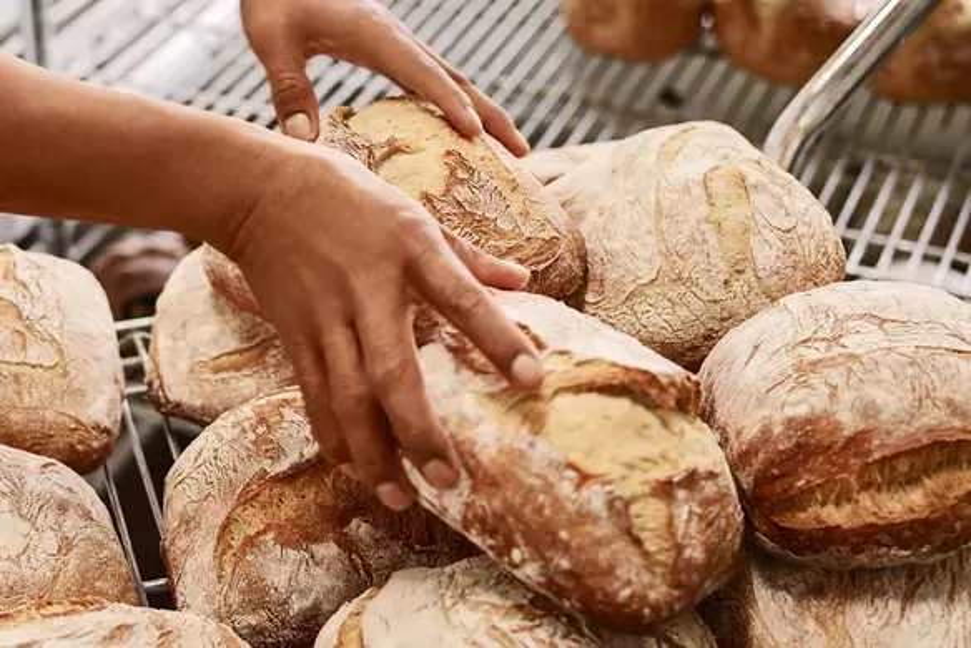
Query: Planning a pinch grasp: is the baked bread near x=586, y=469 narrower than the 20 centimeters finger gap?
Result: yes
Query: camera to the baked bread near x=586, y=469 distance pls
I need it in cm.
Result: 76.2 centimeters
